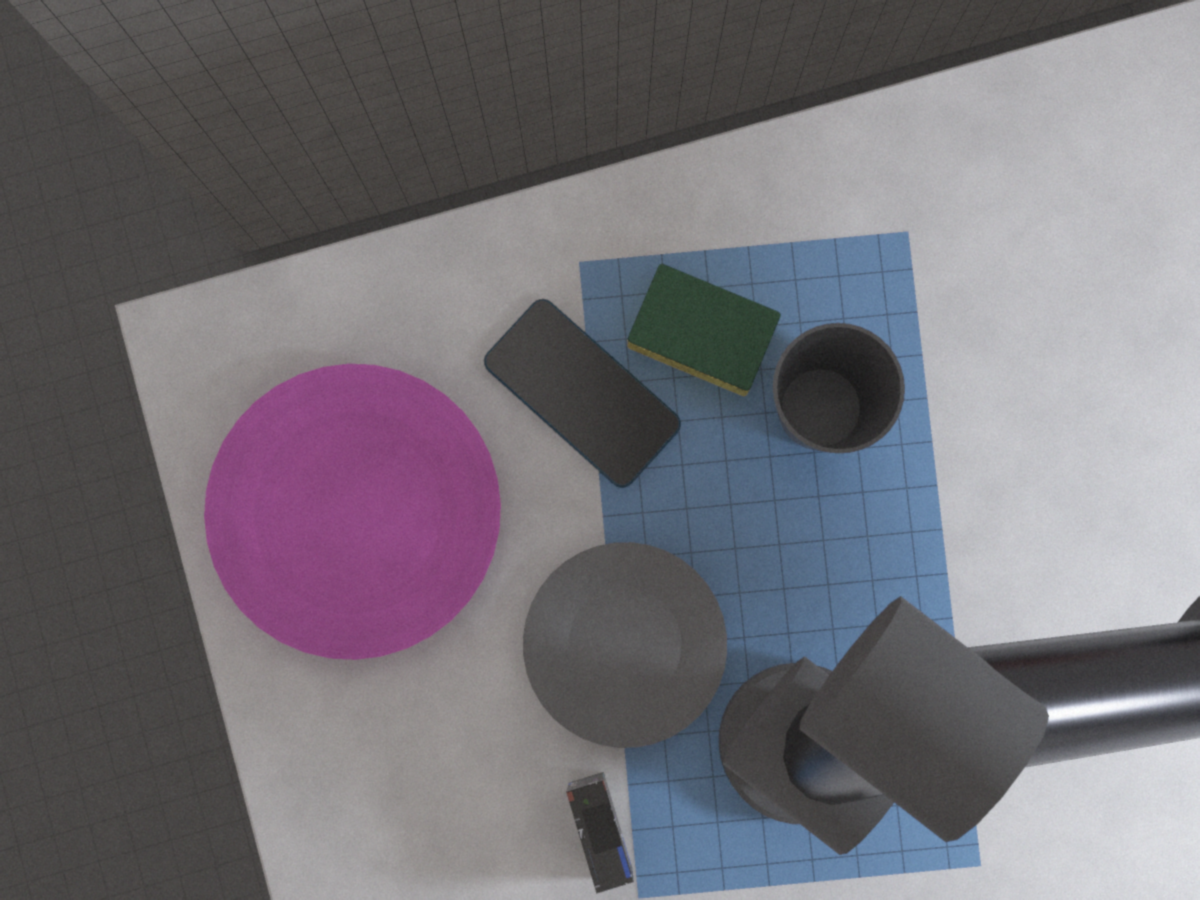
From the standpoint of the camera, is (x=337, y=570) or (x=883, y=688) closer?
(x=883, y=688)

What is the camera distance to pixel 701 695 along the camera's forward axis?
126.6 centimetres

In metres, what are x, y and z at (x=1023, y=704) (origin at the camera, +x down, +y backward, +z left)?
(0.128, -0.879, -0.213)

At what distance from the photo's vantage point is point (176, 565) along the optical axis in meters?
2.10

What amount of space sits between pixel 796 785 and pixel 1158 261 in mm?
516

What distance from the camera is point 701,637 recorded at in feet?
4.18

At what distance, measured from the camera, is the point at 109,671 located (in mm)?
2088

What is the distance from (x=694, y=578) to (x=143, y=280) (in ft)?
3.65

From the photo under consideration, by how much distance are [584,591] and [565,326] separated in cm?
19.8

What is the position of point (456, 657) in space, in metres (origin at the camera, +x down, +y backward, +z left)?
(0.153, -1.283, 0.106)

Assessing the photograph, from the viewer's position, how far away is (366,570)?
1287mm

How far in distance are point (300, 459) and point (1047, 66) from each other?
63.9 centimetres

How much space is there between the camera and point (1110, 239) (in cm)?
131.5

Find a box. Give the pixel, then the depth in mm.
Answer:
[600, 832], 1189 mm

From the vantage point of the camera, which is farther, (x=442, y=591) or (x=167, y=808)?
(x=167, y=808)

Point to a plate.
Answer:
(352, 511)

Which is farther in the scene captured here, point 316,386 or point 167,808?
point 167,808

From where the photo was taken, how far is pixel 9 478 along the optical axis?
6.934 ft

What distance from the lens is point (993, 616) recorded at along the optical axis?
1285 mm
